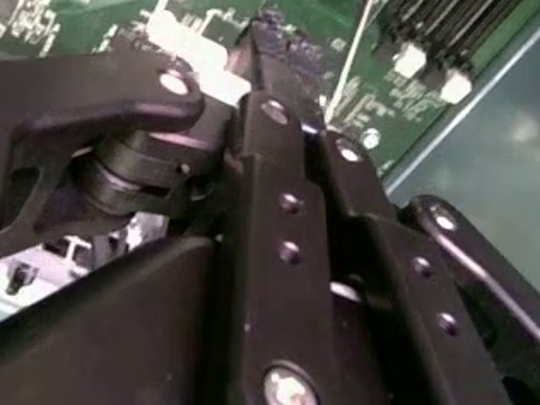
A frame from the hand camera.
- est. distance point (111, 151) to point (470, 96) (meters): 0.182
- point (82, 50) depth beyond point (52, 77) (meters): 0.146
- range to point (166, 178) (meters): 0.110
